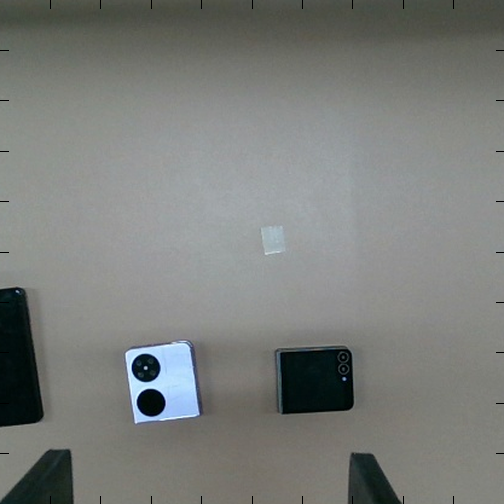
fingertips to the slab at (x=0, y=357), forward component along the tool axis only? 35.7 centimetres.
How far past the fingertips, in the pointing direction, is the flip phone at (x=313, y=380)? 34.7 centimetres.
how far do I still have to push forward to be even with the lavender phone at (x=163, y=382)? 34.8 centimetres.
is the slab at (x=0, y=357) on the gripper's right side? Nope.
